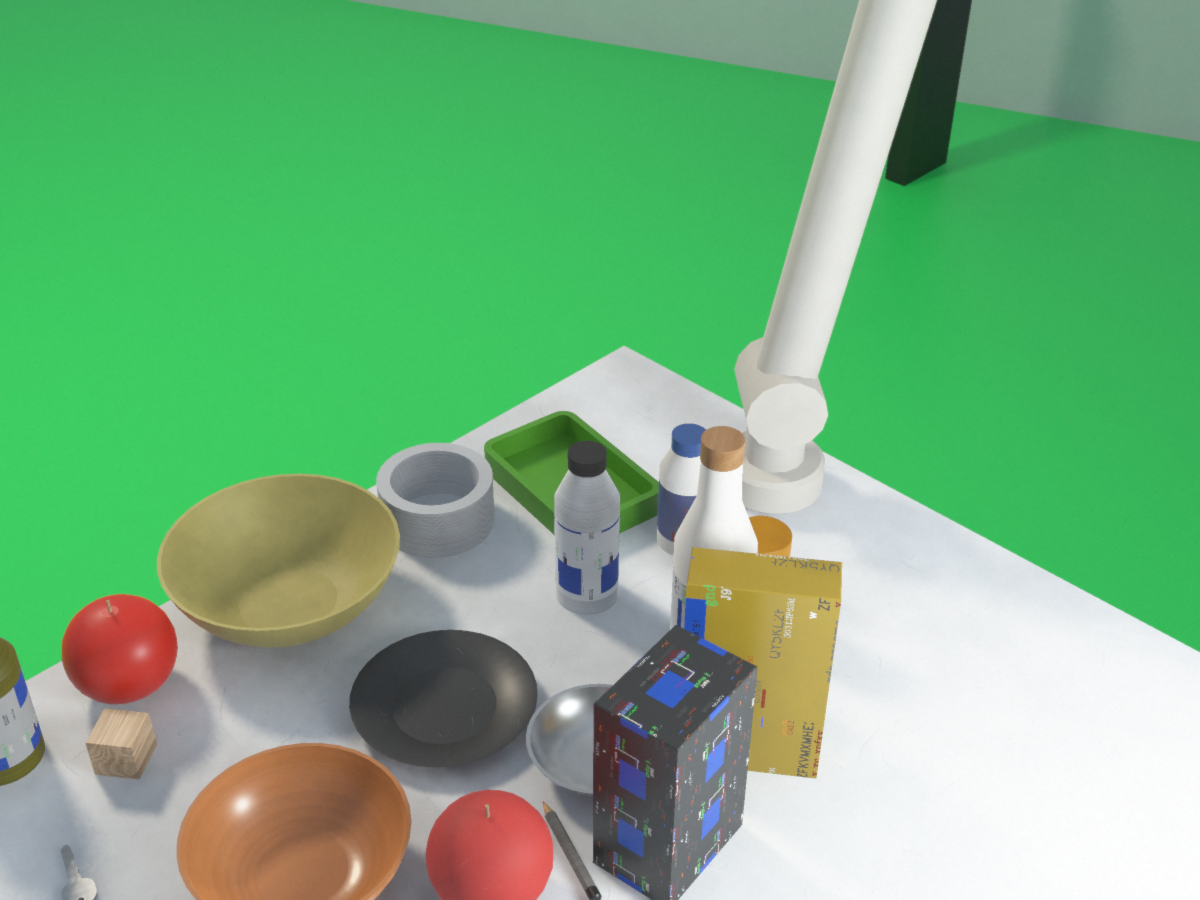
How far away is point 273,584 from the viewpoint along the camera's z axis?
1.234 m

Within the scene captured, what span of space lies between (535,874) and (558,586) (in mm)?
310

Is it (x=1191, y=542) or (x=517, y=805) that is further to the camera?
(x=1191, y=542)

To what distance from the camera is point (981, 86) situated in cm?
399.3

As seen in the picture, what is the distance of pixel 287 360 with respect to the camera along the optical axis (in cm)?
301.6

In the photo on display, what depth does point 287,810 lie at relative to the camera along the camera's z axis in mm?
1039

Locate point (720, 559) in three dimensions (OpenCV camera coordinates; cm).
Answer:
(8.1, 7.3, 100.2)

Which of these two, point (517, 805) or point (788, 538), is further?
point (788, 538)

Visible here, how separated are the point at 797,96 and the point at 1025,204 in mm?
782

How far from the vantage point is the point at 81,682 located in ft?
3.588

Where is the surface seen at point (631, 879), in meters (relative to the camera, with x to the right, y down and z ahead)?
(0.021, 0.286, 0.996)

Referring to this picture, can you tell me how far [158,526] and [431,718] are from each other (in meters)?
1.616

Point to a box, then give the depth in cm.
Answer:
(776, 638), 100.0 cm

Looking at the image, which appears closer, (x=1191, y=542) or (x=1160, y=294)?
(x=1191, y=542)

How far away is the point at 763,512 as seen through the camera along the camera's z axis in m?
1.313

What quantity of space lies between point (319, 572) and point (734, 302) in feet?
6.790

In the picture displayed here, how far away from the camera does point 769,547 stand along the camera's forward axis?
114.9 centimetres

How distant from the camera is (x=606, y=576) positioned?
1.195 m
